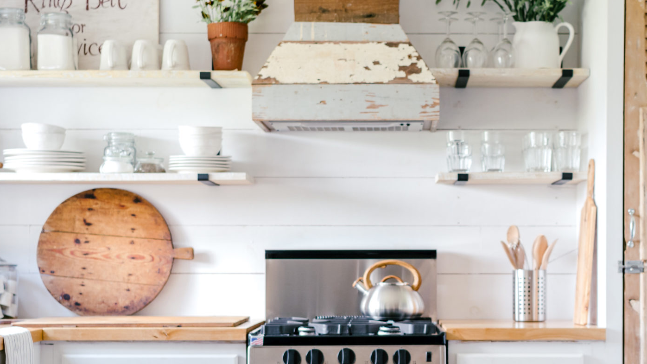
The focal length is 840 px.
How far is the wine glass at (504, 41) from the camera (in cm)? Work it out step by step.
Endpoints: (503, 14), (505, 68)
True size ≈ 19.9 cm
Apparent size = √((505 - 503)² + (68 - 14)²) = 54 px
Distance from the camera = focal length × true size / apparent size = 840 × 19.9 / 54 = 309.6 cm
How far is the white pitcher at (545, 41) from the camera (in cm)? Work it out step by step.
Endpoints: (512, 42), (572, 42)
True size ≈ 22.0 cm
Apparent size = 572 - 512 = 60 px
Distance from the camera = focal length × true size / apparent size = 840 × 22.0 / 60 = 308.0 cm
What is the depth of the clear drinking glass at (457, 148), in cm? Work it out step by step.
Endpoints: (459, 130), (459, 172)
True size ≈ 15.7 cm
Apparent size = 172 - 130 = 42 px
Distance from the camera = focal length × true size / apparent size = 840 × 15.7 / 42 = 314.0 cm
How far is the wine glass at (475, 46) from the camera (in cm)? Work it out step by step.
Endpoints: (478, 11), (473, 68)
True size ≈ 20.9 cm
Apparent size = √((478 - 473)² + (68 - 11)²) = 57 px
Distance from the camera = focal length × true size / apparent size = 840 × 20.9 / 57 = 308.0 cm
